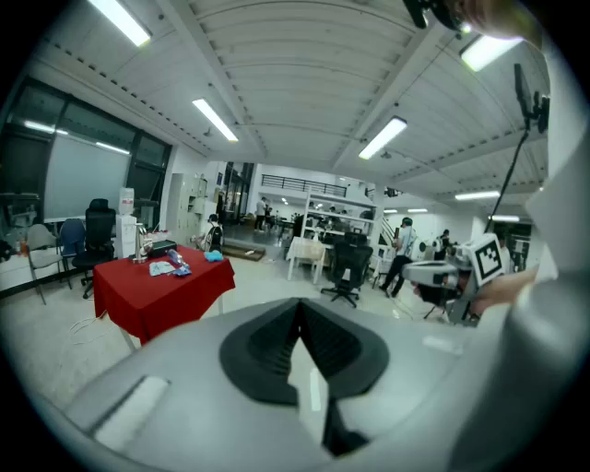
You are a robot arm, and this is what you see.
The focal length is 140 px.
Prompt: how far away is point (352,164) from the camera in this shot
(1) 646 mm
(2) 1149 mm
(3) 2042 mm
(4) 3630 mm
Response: (4)

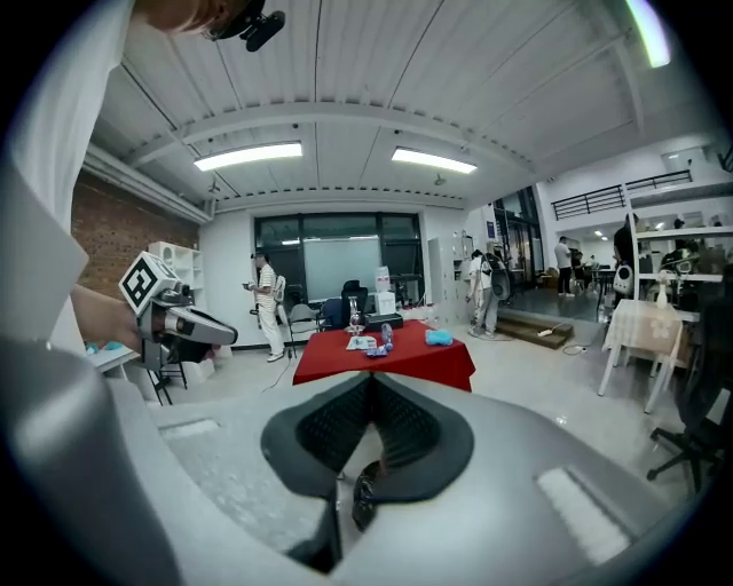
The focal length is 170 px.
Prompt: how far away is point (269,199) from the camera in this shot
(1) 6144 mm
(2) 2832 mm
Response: (2)

